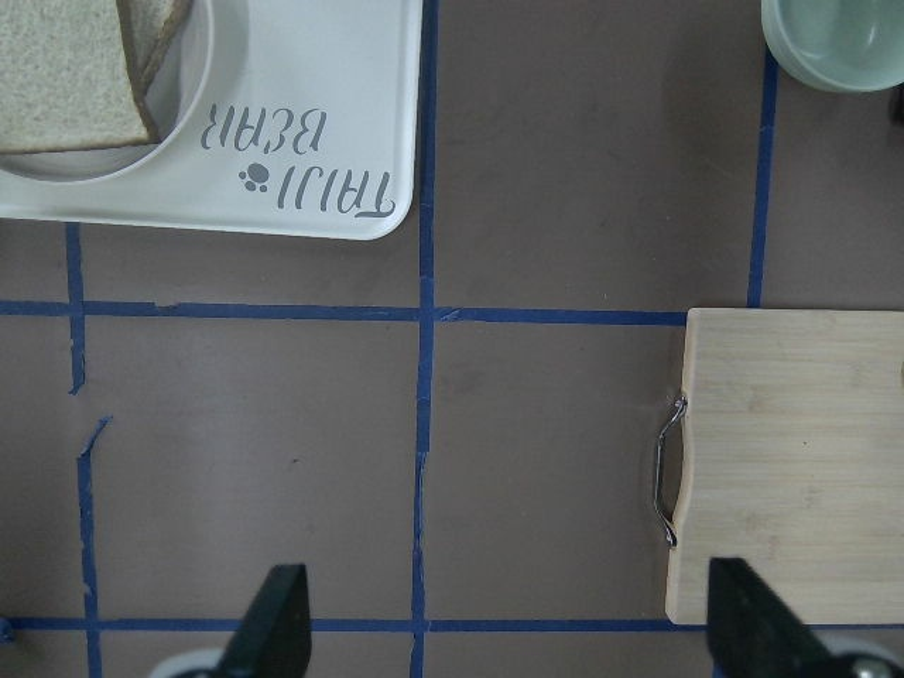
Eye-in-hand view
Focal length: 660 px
**Question:** Quick one: lateral offset from the jaws to the bread at x=71, y=98, in millimetres? No need to be exact.
**Answer:** left 251

**Question:** Teleop question: on the wrist feed, do I drive up or down to aim at the bread at x=71, y=98?
**Answer:** up

**Question:** What's the forward offset of the bread at x=71, y=98 from the fingertips along the tool axis, in millimetres? No need to be exact. Leave out the unit.
**Answer:** 266

